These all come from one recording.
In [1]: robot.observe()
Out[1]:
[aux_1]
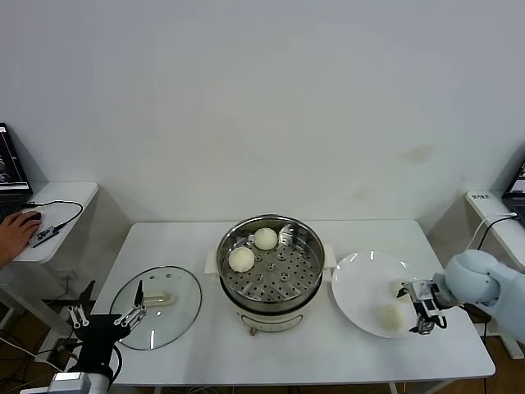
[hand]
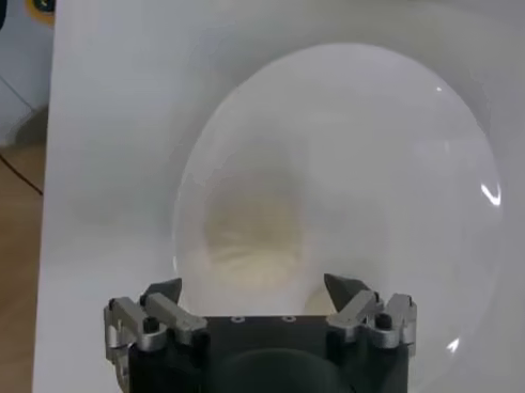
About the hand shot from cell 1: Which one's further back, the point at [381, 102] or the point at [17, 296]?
point at [17, 296]

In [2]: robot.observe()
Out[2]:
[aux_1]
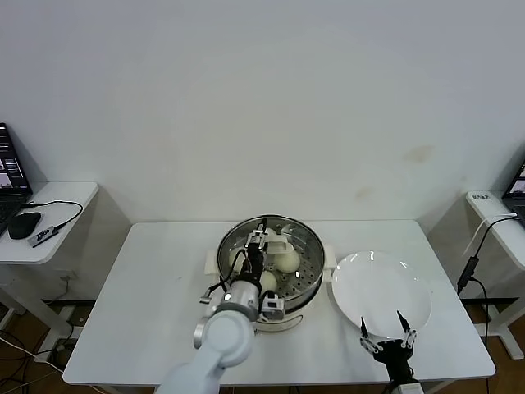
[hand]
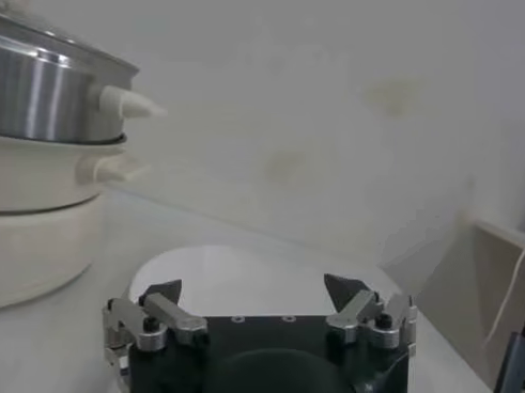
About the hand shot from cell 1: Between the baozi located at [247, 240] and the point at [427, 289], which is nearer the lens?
baozi located at [247, 240]

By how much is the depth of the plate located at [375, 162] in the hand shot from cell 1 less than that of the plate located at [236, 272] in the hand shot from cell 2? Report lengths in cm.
13.8

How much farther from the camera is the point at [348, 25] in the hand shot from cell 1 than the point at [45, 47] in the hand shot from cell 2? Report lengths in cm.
10.1

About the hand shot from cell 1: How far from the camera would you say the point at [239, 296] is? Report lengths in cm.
30.2

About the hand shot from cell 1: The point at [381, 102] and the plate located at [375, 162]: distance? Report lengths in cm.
5.3

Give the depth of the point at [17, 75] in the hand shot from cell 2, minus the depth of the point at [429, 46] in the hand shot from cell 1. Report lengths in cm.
-13.4

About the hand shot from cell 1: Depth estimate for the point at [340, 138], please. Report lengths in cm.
32.2

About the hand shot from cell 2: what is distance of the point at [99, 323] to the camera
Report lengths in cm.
30.4

